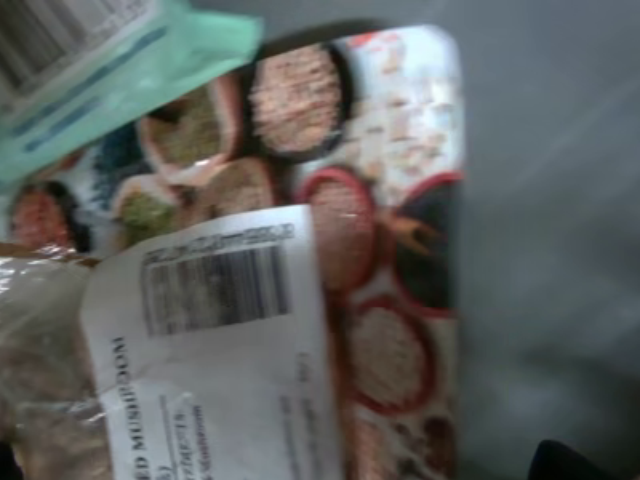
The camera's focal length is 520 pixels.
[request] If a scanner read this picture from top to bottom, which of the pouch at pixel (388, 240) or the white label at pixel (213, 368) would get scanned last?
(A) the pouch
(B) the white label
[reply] B
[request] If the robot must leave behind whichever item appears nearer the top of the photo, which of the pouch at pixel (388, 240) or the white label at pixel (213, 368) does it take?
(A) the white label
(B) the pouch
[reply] A
